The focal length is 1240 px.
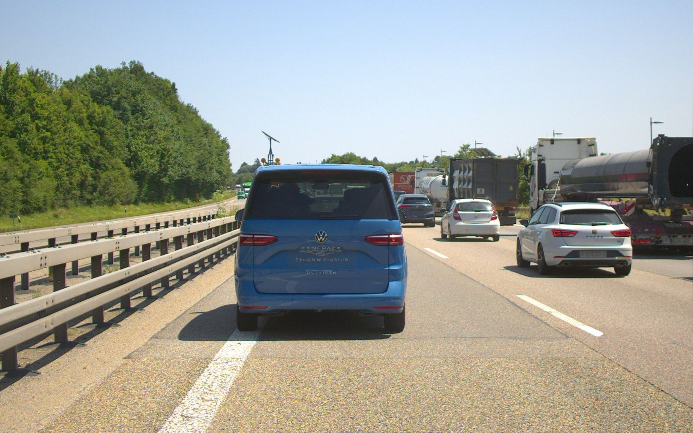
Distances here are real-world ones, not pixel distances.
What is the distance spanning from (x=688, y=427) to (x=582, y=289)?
1216 centimetres

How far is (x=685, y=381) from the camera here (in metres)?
10.2

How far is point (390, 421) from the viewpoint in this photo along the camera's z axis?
8380mm

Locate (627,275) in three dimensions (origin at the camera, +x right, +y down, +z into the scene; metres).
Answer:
(5.54, 1.22, 24.17)

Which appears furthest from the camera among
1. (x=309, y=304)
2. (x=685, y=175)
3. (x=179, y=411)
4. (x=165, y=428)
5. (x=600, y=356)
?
(x=685, y=175)

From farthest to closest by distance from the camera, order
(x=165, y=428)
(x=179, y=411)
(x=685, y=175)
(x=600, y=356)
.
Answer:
(x=685, y=175), (x=600, y=356), (x=179, y=411), (x=165, y=428)

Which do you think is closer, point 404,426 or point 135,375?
point 404,426

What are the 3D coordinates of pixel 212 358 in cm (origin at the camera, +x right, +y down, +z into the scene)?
(-125, 138, 1173)

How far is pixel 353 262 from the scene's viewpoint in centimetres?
1284

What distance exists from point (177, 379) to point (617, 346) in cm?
476

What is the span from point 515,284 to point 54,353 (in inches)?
432

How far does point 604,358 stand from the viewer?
1160cm

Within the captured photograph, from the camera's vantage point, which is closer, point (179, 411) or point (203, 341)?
point (179, 411)

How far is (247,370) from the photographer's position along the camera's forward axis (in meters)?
10.8

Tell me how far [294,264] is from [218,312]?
3535 mm

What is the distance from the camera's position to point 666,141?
30929mm

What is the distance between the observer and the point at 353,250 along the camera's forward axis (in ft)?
42.0

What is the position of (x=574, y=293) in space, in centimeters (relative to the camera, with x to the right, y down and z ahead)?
(364, 128, 1953)

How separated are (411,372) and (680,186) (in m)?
21.7

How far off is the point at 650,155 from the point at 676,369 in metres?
24.6

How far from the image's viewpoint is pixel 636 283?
21.9 meters

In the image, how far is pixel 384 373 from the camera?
10676 millimetres

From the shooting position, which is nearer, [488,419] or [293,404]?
[488,419]
